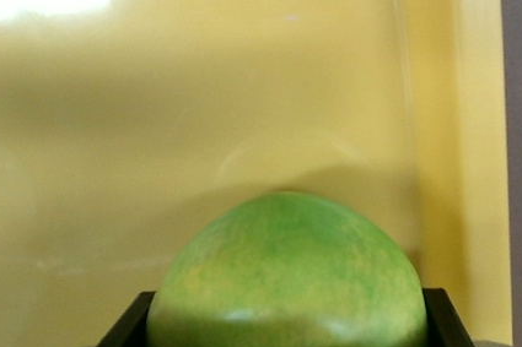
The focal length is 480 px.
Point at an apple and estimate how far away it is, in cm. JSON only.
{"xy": [288, 316], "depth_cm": 11.1}
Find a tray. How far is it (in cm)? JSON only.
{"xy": [183, 26], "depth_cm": 14.8}
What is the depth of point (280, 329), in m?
0.110
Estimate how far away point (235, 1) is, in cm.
14.6
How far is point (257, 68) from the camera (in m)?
0.152
